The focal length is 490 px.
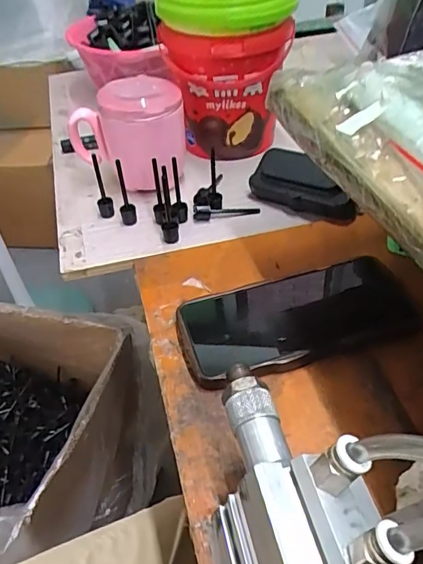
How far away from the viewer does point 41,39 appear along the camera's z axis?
1317 mm

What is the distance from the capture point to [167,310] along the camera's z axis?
379mm

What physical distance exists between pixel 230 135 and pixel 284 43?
0.318 ft

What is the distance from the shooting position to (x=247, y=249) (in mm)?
425

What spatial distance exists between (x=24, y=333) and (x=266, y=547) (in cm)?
73.8

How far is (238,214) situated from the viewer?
0.47 metres

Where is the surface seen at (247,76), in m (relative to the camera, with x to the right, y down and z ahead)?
(0.034, -0.194, 0.482)

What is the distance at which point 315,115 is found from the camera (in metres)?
0.29

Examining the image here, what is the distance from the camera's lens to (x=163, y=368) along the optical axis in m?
0.34

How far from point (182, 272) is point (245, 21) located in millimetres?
231

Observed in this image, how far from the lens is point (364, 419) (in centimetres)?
30.7

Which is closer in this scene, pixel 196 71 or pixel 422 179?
pixel 422 179

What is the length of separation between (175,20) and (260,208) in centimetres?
18.6

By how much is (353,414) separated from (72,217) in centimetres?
32.3

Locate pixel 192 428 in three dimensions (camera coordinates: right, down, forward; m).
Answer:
(-0.012, 0.093, 0.302)

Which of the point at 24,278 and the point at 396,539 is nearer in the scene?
the point at 396,539

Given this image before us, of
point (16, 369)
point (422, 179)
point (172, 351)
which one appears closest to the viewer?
point (422, 179)

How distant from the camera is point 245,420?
0.730ft

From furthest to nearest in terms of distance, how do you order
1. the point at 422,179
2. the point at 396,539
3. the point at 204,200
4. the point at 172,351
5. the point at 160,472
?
the point at 160,472 → the point at 204,200 → the point at 172,351 → the point at 422,179 → the point at 396,539

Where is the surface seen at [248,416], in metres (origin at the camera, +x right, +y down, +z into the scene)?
(0.017, 0.063, 0.223)

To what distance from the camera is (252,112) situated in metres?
0.51

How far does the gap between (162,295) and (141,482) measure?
408mm

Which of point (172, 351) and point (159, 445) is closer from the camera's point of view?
point (172, 351)
